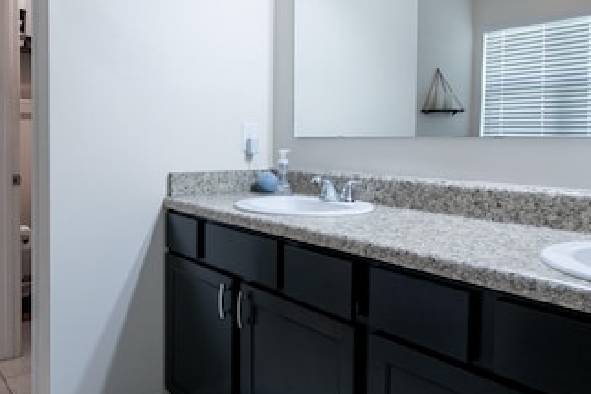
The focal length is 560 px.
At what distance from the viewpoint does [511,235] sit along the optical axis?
56.6 inches

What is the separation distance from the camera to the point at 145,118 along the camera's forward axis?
200 cm

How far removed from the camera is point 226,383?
71.1 inches

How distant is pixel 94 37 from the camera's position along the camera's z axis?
1.84 metres

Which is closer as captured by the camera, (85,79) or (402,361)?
(402,361)

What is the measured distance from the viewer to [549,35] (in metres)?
1.61

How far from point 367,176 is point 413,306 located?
34.1 inches

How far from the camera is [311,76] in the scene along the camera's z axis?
7.46 feet

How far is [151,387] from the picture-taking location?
213cm

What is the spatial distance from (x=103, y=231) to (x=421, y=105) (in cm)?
119

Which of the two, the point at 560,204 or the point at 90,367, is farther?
the point at 90,367

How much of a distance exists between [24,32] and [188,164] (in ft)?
5.66

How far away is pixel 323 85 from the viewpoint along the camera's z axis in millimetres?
2246

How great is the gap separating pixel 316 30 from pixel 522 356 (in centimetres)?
157

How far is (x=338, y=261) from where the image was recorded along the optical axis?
137 cm

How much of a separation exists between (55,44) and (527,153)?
1.51m

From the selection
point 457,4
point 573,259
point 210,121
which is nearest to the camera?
point 573,259

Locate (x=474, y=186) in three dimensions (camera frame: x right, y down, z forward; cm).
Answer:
(52, -4, 172)

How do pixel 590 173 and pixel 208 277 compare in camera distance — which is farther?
pixel 208 277

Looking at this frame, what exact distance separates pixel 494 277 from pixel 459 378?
0.23 m

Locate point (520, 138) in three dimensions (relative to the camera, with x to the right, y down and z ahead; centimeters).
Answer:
(64, -17, 169)

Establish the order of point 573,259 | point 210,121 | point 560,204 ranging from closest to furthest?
point 573,259
point 560,204
point 210,121

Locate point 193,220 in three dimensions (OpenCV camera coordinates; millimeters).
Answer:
(-360, 81, 1915)
